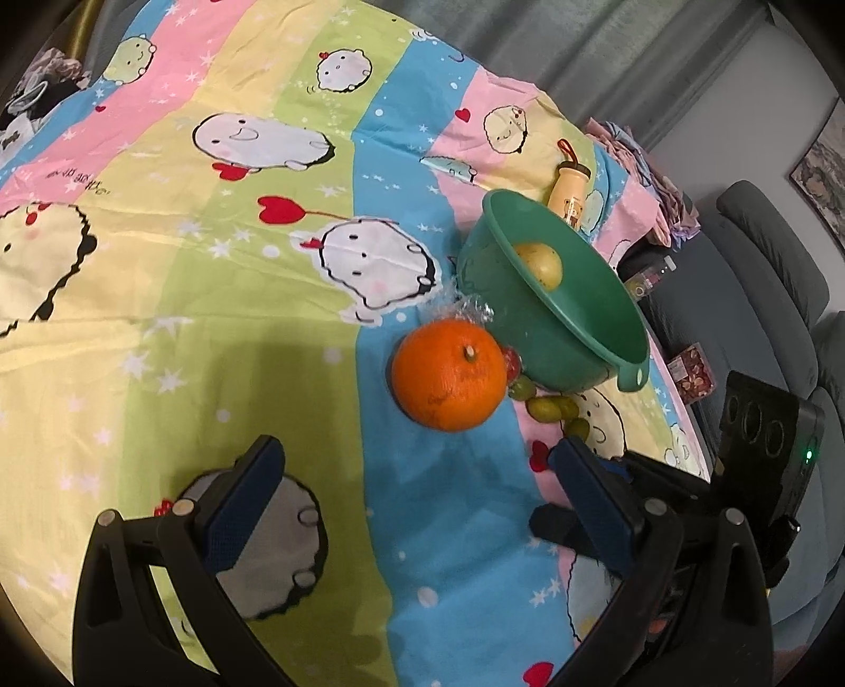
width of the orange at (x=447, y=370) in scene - 6 cm
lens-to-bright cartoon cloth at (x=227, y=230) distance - 18 cm
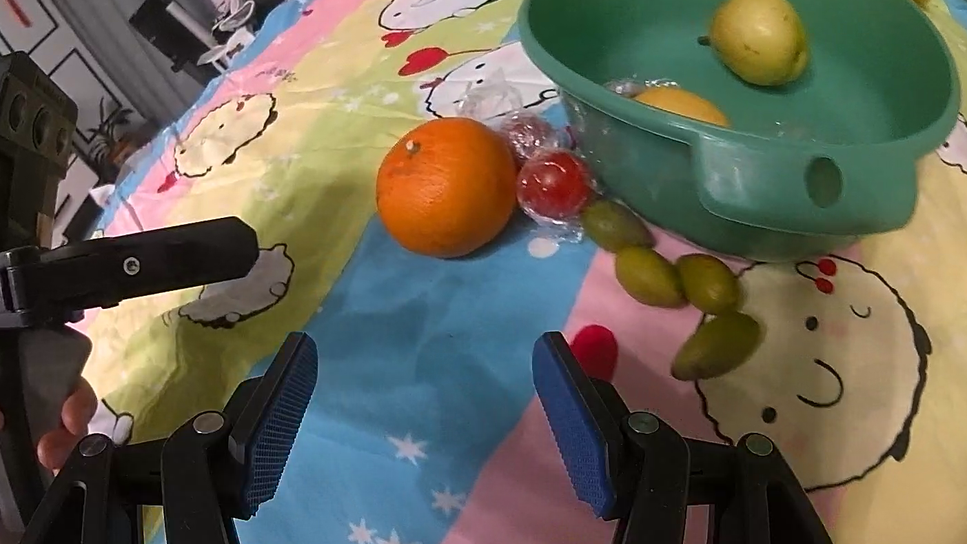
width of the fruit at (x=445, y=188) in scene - 6 cm
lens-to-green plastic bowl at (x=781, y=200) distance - 7 cm
